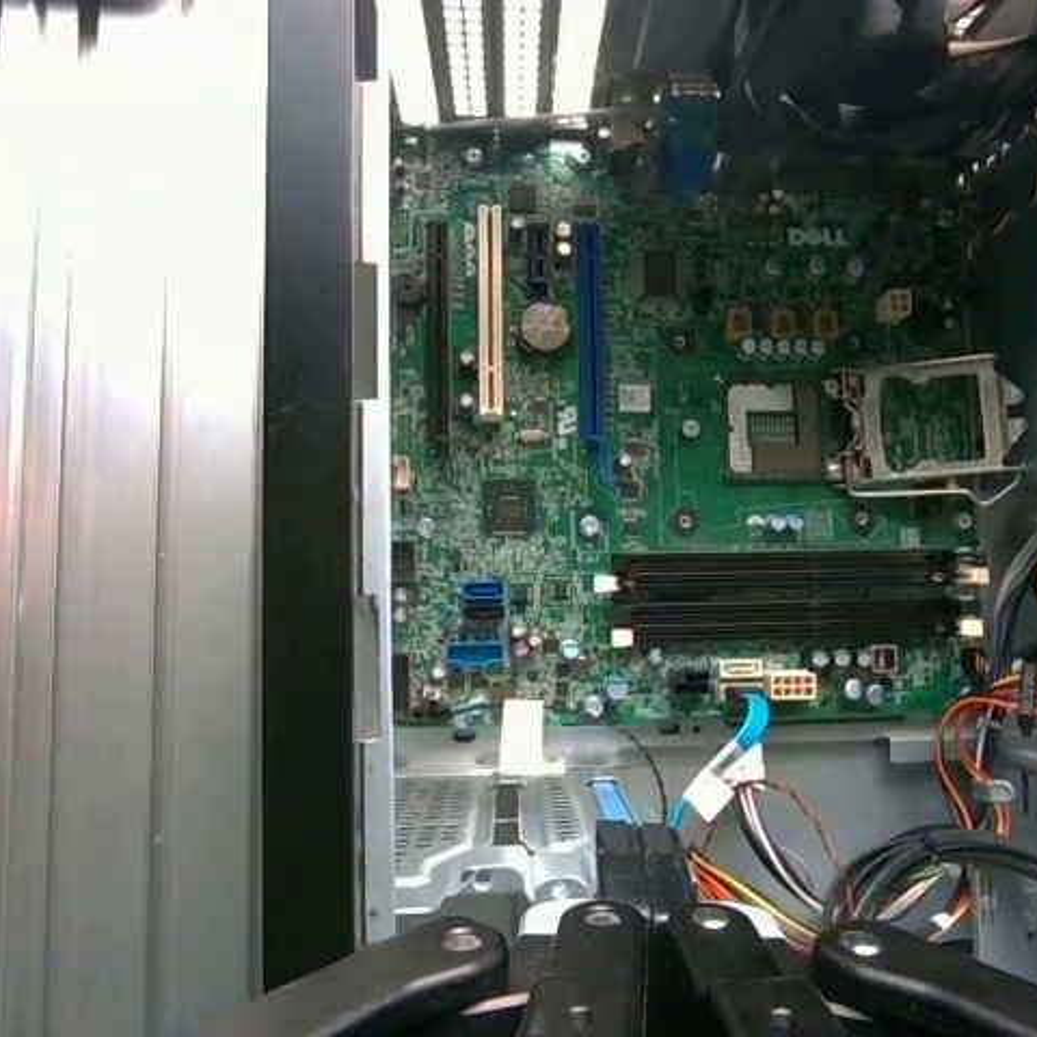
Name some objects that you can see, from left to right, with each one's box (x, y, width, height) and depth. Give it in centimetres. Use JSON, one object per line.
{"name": "green computer motherboard", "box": [393, 136, 586, 588], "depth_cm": 35.0}
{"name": "black cable bundle", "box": [732, 789, 91, 125], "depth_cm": 32.4}

